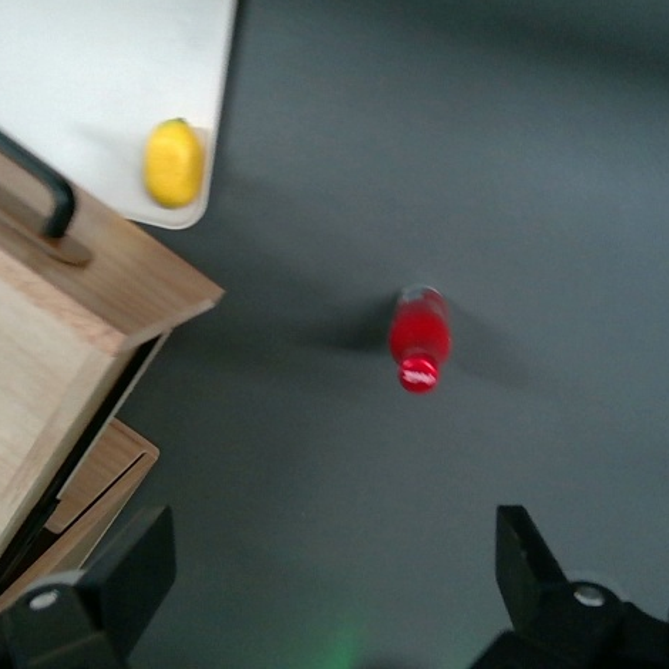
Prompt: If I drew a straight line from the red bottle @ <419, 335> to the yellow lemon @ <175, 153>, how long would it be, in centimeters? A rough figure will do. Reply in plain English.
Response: roughly 28 cm

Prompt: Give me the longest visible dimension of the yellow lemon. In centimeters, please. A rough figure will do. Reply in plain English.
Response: Around 8 cm long.

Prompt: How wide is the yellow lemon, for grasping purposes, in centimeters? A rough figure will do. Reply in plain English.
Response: I'd estimate 5 cm.

